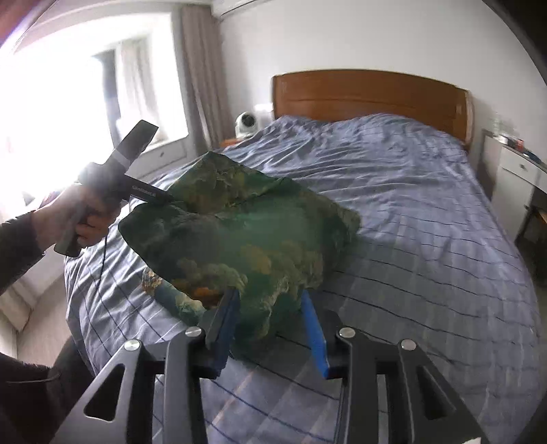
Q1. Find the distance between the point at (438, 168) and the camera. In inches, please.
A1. Somewhere near 29.3in.

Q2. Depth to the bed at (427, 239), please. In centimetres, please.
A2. The bed at (427, 239) sits about 37.2cm away.

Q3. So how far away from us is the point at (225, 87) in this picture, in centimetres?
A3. It's about 206.3cm away.

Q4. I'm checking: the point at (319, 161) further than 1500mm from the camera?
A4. No

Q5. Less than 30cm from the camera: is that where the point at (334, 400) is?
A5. Yes

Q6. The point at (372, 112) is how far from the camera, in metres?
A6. Looks like 1.256m.

